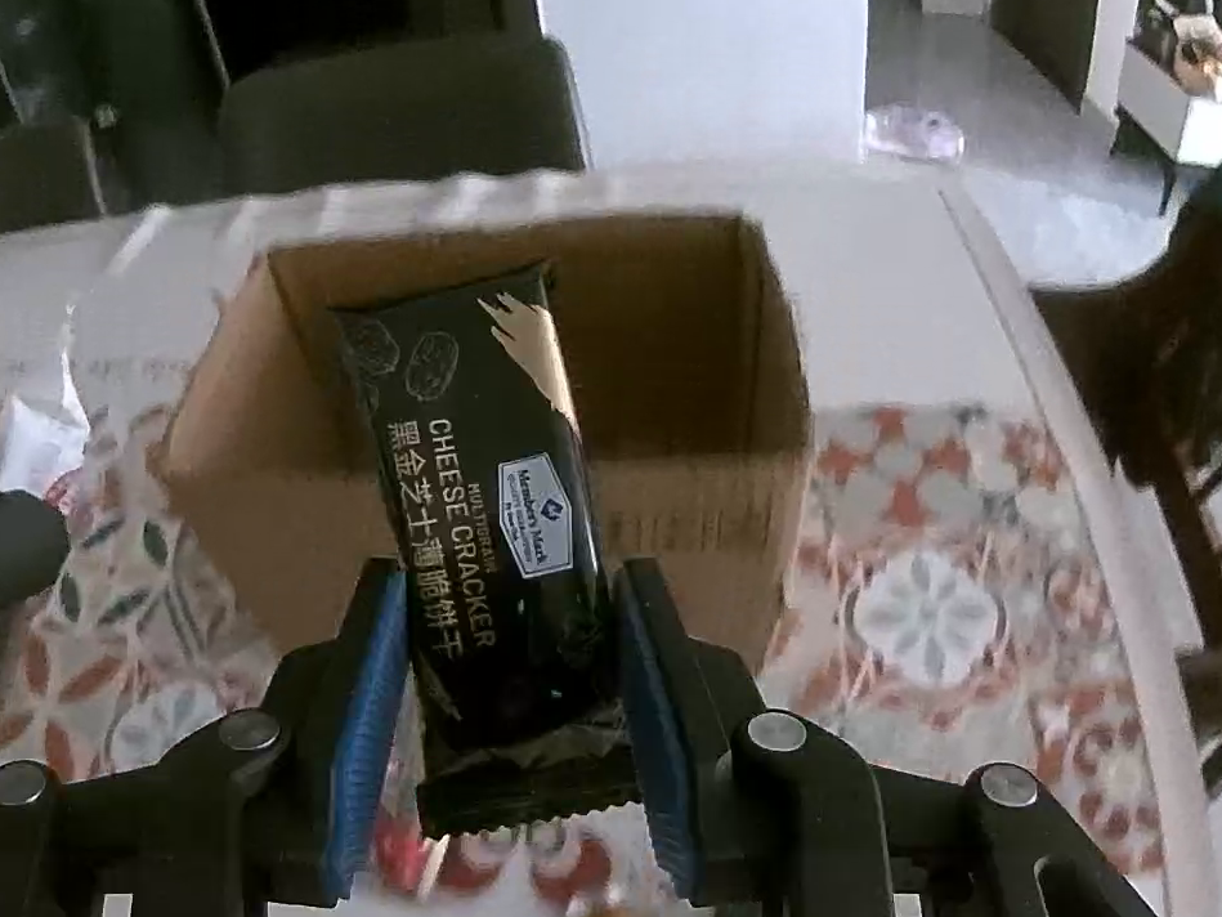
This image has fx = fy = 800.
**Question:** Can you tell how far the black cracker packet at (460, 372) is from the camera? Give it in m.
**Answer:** ~0.122 meters

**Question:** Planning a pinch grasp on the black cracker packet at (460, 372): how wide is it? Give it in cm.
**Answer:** ~2.9 centimeters

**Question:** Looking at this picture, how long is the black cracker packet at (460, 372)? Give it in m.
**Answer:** ~0.071 meters

